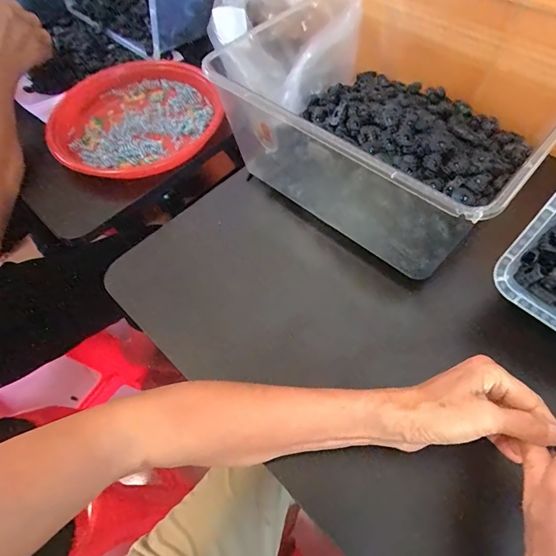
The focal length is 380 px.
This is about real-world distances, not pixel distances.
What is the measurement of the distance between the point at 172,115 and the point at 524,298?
49.8cm

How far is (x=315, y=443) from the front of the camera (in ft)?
0.942

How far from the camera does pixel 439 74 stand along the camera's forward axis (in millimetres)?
558

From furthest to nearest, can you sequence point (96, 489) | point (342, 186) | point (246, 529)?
point (246, 529)
point (342, 186)
point (96, 489)

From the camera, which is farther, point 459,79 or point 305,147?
point 459,79

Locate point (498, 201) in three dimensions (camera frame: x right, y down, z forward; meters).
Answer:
(0.152, -0.052, 0.260)

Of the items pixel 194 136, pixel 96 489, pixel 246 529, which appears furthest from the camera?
pixel 194 136

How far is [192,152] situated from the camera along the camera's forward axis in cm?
51.6

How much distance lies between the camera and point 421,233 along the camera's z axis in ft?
1.197

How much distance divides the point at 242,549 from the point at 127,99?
2.122ft

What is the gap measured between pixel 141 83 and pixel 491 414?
2.063 ft

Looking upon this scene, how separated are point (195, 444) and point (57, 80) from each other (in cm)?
68.2

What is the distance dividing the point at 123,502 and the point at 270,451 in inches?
19.44

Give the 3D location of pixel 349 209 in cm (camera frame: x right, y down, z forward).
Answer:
(7.7, -7.3, 40.4)

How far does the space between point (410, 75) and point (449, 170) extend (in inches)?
11.62

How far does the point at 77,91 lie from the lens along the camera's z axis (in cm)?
56.2

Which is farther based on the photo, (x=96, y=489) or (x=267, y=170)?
(x=267, y=170)

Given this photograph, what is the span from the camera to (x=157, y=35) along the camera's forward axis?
637mm

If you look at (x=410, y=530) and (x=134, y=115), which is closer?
(x=410, y=530)

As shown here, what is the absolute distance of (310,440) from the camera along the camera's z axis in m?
0.285

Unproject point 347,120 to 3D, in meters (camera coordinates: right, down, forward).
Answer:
(0.079, -0.181, 0.433)

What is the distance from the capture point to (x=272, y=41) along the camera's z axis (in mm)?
584

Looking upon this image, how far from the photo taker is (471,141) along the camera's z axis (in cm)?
41.9
